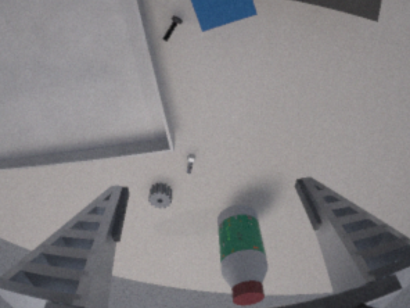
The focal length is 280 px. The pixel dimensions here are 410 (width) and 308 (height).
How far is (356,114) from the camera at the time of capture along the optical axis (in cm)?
25.0

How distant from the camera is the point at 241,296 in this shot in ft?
0.755

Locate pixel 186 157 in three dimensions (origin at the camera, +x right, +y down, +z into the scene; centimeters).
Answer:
(-1.8, 0.3, 26.9)

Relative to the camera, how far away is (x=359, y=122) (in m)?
0.256

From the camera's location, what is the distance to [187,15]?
193 millimetres

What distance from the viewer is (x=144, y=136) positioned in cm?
25.0

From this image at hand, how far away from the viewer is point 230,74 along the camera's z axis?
22.2cm

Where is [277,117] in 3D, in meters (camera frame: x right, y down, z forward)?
(0.068, -0.033, 0.247)

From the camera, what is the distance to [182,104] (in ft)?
0.775

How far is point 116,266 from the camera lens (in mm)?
384

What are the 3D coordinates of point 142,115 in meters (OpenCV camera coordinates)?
(-0.056, -0.033, 0.238)

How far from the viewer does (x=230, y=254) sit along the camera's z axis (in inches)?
10.21

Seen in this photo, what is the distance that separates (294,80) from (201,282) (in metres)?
0.335
